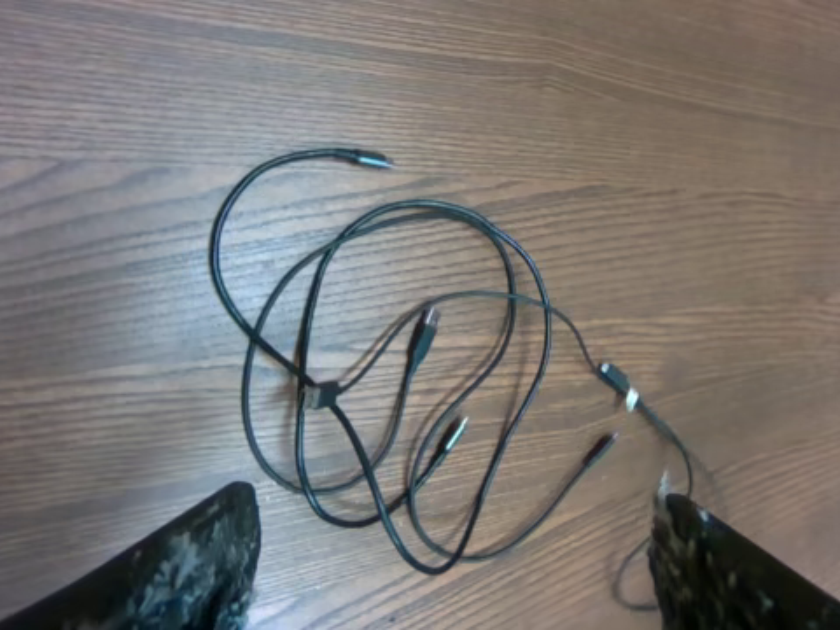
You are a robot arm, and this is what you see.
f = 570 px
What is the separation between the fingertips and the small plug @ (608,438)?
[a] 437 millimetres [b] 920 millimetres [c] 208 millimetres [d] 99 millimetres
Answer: [a]
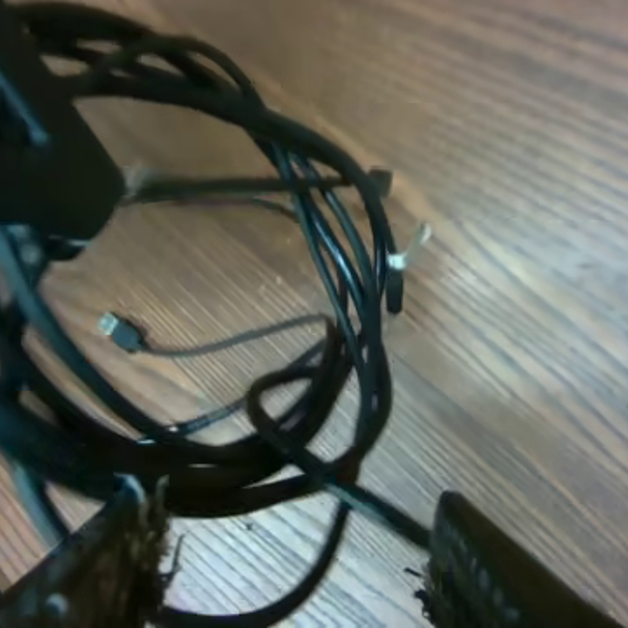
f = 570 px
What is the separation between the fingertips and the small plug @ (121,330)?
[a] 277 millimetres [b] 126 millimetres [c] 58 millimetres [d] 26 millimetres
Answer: [a]
